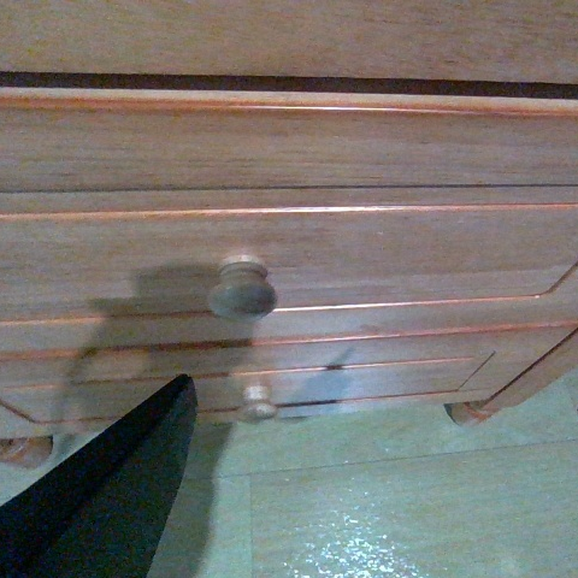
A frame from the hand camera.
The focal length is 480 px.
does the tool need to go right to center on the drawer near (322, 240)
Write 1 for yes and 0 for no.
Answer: 0
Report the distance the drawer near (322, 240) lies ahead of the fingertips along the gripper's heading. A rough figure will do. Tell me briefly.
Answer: The gripper's remaining advance to be level with the drawer near (322, 240) is 3 inches.
